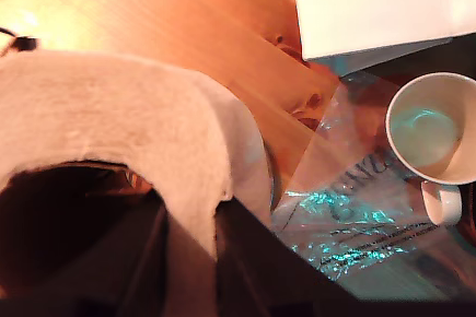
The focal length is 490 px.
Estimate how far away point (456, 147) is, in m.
0.42
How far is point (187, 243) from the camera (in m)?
0.11
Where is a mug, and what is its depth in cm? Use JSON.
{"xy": [447, 122], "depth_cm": 42.3}
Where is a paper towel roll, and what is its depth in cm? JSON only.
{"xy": [39, 108], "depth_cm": 11.0}
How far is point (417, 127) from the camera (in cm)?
43.1
